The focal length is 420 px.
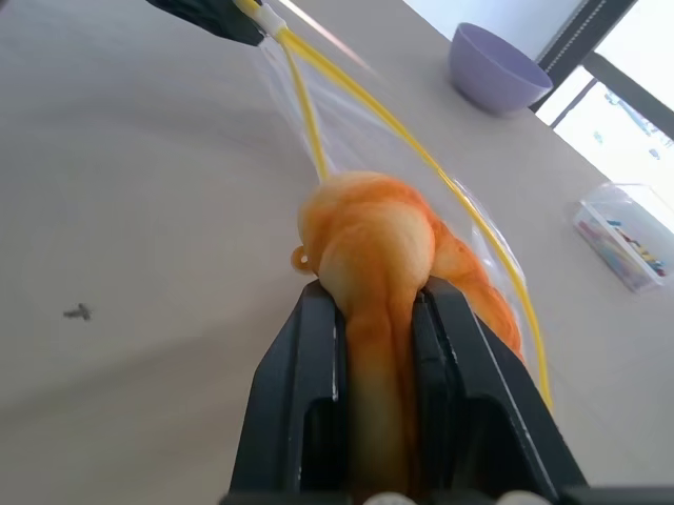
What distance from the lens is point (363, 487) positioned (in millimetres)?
61

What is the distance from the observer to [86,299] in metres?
0.155

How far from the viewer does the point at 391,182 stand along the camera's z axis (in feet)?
0.299

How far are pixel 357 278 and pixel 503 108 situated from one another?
506 mm

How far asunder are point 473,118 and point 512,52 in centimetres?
13.1

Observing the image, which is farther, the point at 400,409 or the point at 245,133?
the point at 245,133

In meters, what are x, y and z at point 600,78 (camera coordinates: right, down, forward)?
(0.508, -0.325, 0.763)

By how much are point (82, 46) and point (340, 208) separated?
25.9 cm

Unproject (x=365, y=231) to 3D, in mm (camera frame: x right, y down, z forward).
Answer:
(7, -4, 76)

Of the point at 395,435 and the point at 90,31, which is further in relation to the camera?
the point at 90,31

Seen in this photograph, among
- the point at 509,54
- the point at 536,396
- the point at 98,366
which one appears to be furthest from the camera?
the point at 509,54

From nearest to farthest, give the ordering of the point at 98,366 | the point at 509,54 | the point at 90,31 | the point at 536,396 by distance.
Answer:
the point at 536,396
the point at 98,366
the point at 90,31
the point at 509,54

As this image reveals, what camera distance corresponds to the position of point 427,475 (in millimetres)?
61

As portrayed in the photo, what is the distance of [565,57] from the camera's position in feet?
2.582

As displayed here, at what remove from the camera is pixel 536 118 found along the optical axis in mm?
614

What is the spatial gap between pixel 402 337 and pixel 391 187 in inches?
1.37

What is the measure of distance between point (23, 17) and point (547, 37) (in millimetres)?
877

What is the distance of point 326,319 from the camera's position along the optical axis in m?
0.070

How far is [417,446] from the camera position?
62 millimetres

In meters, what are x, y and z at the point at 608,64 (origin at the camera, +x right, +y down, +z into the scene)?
(0.513, -0.344, 0.749)

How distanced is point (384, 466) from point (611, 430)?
0.251 m

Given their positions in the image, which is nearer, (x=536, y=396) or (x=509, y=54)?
(x=536, y=396)

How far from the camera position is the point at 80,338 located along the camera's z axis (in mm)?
146
